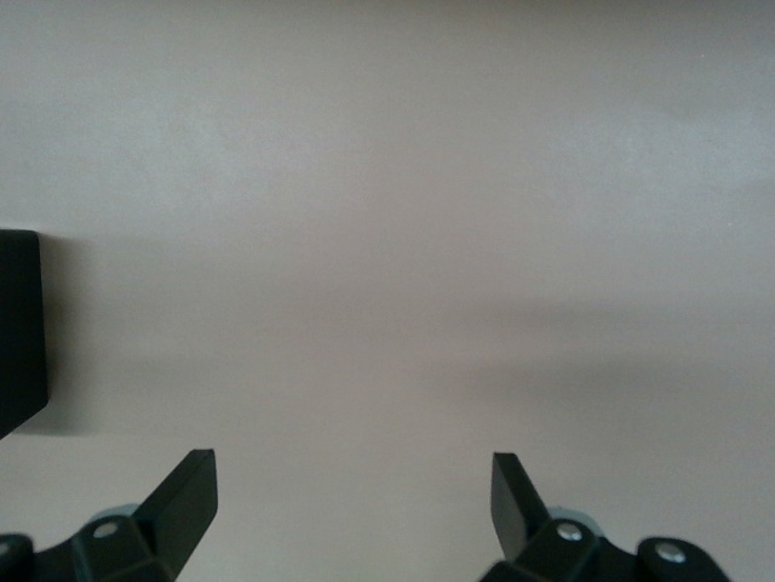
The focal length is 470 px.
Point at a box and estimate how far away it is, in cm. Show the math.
Pixel: (18, 327)
Edges: (24, 230), (24, 422)
Size in pixels = 422 - 230 = 192 px
Actual size ≈ 21.9 cm
Distance from the camera = focal length × actual size / size in pixels = 470 × 21.9 / 192 = 53.6 cm
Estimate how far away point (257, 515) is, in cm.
61.0
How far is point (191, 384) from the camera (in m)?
0.58
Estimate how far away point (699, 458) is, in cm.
59.6
